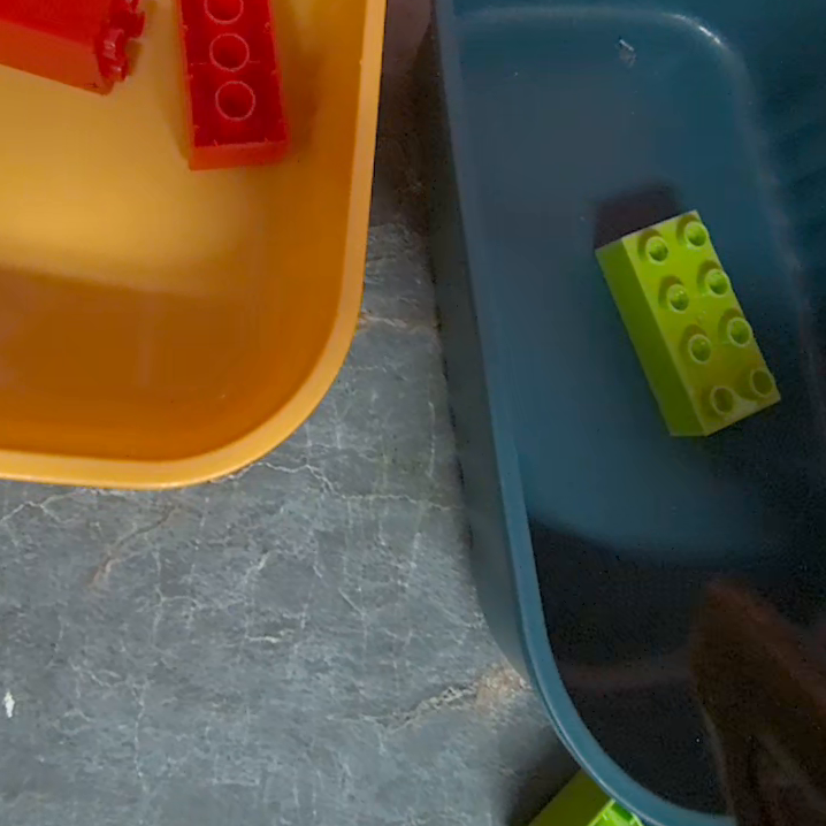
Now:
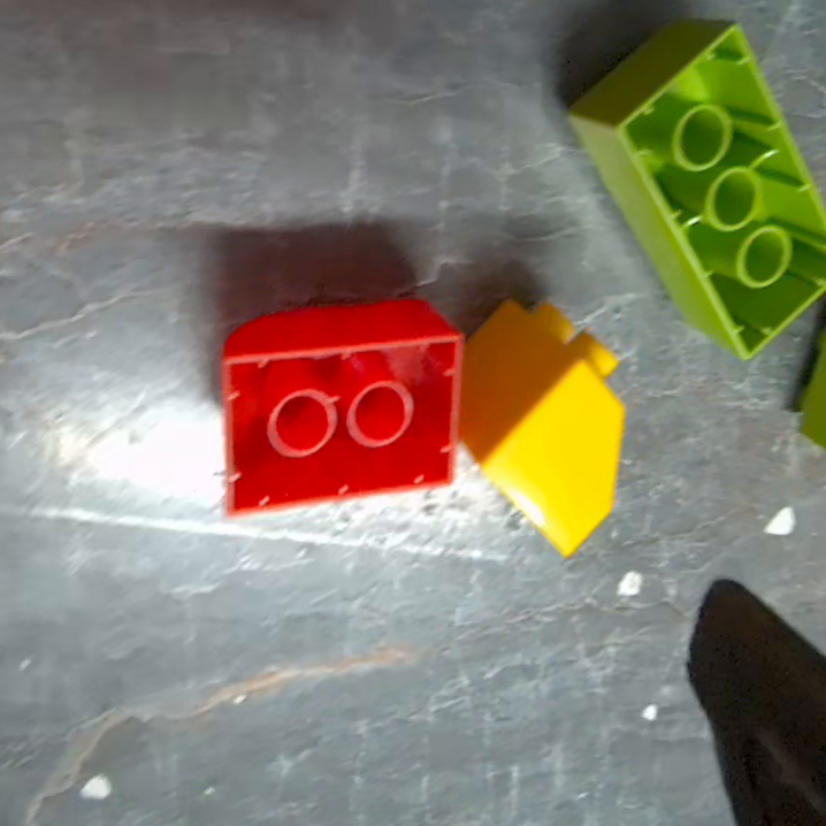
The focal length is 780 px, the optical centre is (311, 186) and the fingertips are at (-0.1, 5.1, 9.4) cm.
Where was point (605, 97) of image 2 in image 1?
out of view
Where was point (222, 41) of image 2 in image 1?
[255, 775]
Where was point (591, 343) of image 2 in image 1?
out of view
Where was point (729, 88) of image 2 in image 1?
out of view
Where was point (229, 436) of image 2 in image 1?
out of view
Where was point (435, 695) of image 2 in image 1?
out of view
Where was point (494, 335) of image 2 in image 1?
out of view
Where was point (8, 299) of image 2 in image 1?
out of view
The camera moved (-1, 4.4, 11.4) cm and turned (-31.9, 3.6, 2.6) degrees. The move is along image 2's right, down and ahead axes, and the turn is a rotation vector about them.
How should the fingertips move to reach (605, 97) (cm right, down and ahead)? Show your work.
Match in image 1: out of view, so can't triangulate
Depth ≈ 16.5 cm
Right of the camera = (x − centre x) × depth / focal length = (605 − 311) × 16.5 / 780 = 6.2 cm
Down from the camera = (y − centre y) × depth / focal length = (97 − 186) × 16.5 / 780 = -1.9 cm
Offset = (right, down, depth) − fingertips = (6.2, -1.9, 16.5) − (-0.1, 5.1, 9.4) = (6.3, -7.0, 7.1) cm
Between the fingers? no
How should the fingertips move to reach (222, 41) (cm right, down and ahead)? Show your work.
Match in image 1: (255, 775)
Lens distortion: small, but non-square pixels can throw off triangulation
Depth ≈ 15.4 cm
Right of the camera ≈ -1.8 cm
Down from the camera ≈ -2.7 cm
Offset = (right, down, depth) − fingertips = (-1.8, -2.7, 15.4) − (-0.1, 5.1, 9.4) = (-1.7, -7.8, 6.0) cm
Between the fingers? no
